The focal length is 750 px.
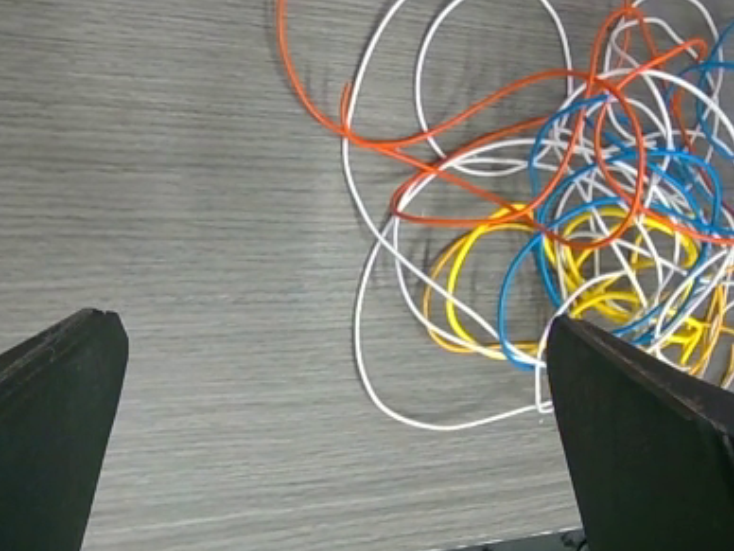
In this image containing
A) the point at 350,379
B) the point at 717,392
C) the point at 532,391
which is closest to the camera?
the point at 717,392

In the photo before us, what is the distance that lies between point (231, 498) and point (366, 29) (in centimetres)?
18.2

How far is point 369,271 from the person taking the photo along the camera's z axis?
286mm

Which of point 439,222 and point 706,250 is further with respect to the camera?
point 706,250

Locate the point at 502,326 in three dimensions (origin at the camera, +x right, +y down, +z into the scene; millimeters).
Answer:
(52, 19, 289)

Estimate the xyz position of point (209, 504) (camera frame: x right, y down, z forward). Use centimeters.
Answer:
(-6.0, 8.6, 28.2)

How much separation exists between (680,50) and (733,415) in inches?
10.20

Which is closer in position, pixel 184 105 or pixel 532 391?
pixel 184 105

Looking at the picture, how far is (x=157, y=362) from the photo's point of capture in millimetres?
261

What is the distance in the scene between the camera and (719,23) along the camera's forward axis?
0.327m

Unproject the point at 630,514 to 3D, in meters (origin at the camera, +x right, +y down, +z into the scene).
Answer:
(0.038, 0.035, 0.110)

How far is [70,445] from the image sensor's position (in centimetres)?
12.2

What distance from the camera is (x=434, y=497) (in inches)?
12.69

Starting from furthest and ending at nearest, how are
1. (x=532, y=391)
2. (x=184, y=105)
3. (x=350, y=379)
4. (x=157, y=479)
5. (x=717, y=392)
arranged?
(x=532, y=391) > (x=350, y=379) > (x=157, y=479) > (x=184, y=105) > (x=717, y=392)

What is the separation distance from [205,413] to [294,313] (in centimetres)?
4.9

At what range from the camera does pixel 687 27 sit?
32.0cm

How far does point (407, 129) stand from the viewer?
279 mm

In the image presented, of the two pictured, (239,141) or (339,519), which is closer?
(239,141)

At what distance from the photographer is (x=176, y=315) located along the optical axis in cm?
26.0

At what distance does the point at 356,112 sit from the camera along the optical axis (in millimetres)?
269

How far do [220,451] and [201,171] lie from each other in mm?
104

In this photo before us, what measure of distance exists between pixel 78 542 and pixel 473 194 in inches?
8.19

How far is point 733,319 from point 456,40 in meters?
0.205
